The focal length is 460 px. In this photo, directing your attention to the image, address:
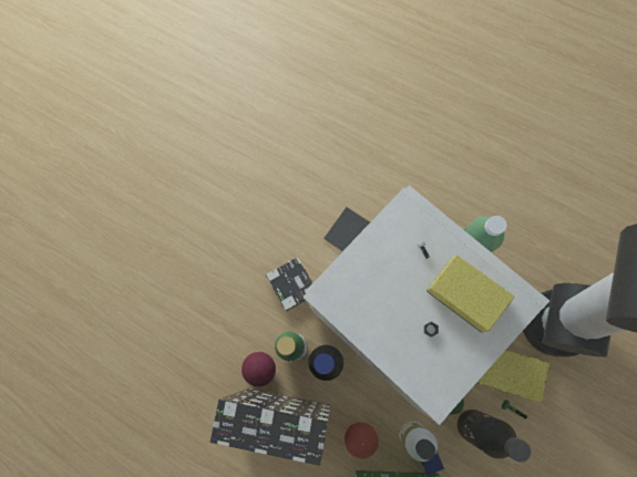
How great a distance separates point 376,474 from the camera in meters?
0.825

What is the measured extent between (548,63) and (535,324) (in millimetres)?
570

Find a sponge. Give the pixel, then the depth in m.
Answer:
(470, 293), 0.644 m

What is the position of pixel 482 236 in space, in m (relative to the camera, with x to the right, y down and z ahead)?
(0.273, -0.003, 0.783)

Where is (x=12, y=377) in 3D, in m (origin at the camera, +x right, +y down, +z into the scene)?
(-0.640, 0.292, 0.924)

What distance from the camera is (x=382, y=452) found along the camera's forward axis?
857mm

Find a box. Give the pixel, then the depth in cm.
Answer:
(271, 425), 66.3 cm

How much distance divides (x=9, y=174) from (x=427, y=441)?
1049 mm

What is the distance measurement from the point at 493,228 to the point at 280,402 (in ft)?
1.491

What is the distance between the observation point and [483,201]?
96.9 centimetres

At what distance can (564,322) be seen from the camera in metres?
0.771

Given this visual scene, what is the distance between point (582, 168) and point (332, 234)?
52.6 centimetres

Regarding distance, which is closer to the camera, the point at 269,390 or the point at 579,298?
the point at 579,298

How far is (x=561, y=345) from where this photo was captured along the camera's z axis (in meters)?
0.799

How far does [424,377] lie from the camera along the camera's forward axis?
25.48 inches

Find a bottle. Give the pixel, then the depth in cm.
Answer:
(326, 362), 68.0 cm

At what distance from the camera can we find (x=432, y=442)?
0.755 metres

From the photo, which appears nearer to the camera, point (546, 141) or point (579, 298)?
point (579, 298)

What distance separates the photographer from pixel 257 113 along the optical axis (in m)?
1.045
